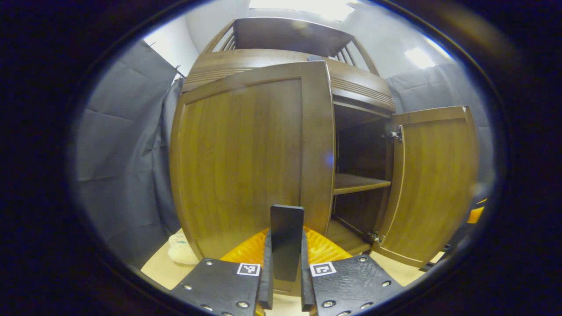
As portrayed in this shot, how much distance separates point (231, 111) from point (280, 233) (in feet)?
0.589

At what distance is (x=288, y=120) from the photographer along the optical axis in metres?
0.155

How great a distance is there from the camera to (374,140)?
0.437m

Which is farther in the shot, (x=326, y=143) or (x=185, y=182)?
(x=185, y=182)

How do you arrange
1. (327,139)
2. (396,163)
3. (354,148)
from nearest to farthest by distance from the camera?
(327,139)
(396,163)
(354,148)

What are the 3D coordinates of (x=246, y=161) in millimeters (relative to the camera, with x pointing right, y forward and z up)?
(-42, 171, -2)

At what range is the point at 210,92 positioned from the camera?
186 mm

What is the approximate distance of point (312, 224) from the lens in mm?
157

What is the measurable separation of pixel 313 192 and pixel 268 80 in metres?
0.169

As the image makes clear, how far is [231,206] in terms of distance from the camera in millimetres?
181

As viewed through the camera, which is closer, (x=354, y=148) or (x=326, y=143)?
(x=326, y=143)

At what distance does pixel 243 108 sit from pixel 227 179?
0.111m

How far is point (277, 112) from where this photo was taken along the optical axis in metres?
0.158

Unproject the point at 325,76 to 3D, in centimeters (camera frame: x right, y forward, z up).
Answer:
(5.5, 13.7, 11.7)

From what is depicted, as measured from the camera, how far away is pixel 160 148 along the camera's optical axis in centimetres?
86.2

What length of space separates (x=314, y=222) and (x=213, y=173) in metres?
0.156

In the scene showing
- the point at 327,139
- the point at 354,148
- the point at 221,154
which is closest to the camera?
the point at 327,139

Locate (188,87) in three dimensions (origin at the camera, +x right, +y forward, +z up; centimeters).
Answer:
(-22.4, 24.0, 20.0)

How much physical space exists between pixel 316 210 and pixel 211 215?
164 millimetres

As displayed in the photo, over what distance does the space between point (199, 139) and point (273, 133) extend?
12.2cm

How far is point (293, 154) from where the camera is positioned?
15.6 centimetres

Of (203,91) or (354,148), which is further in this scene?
(354,148)

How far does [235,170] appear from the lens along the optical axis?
6.91 inches
